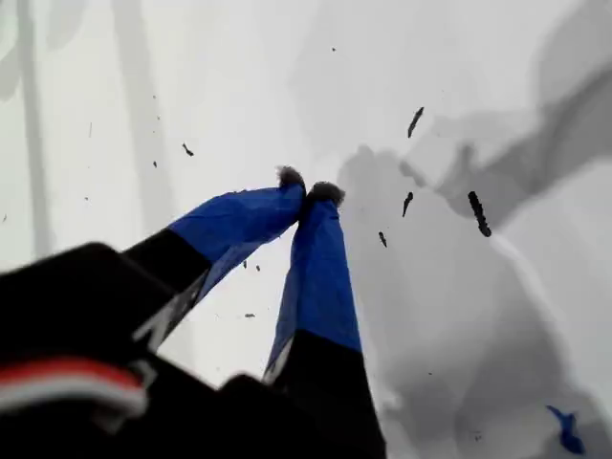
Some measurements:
What depth would a depth sensor at the camera report for the spot at (379, 341)?
=> 0.172 meters
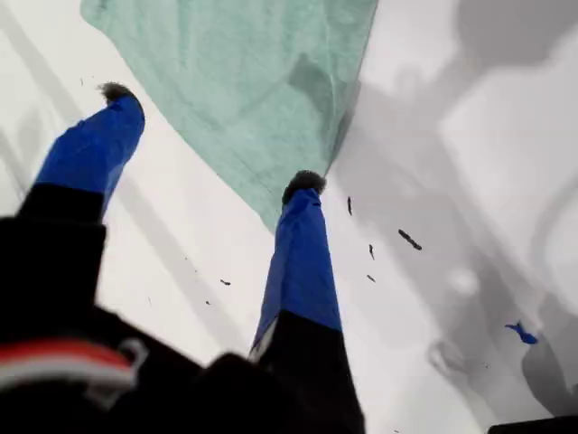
What depth would a depth sensor at the camera report for the spot at (576, 81)?
=> 0.166 meters
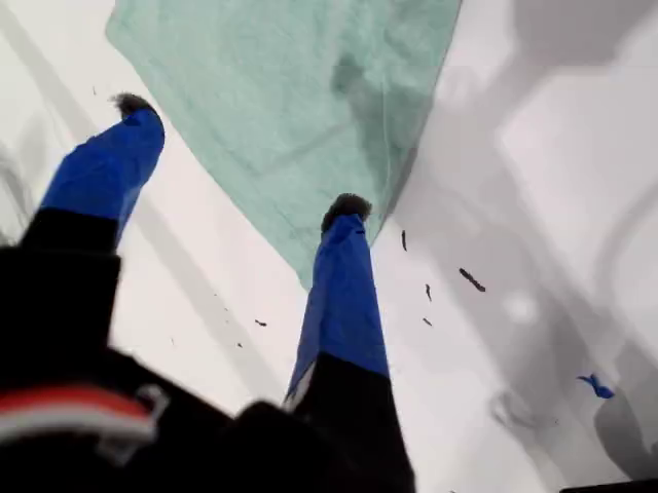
What depth would a depth sensor at the camera report for the spot at (505, 162)?
=> 0.209 meters
